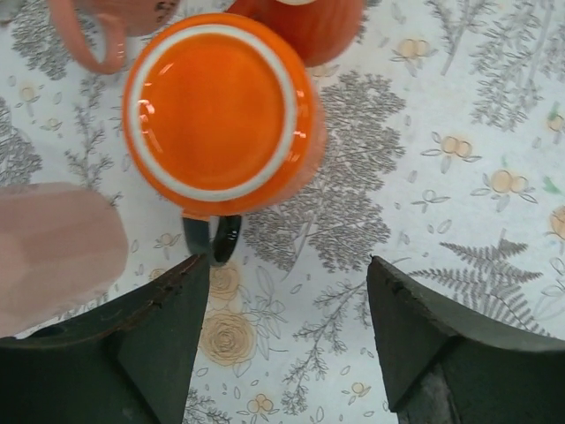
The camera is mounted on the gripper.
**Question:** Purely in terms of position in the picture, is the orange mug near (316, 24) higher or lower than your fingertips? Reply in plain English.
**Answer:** In the picture, the orange mug near (316, 24) appears higher than the fingertips.

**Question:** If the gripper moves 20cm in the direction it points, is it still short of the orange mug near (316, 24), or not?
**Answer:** no

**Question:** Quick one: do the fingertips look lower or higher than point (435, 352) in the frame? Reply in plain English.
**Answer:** The fingertips are higher in the frame.

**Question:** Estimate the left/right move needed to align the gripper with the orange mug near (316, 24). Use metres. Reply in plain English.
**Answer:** To line the gripper up with the orange mug near (316, 24), it needs to move 0.015m right.

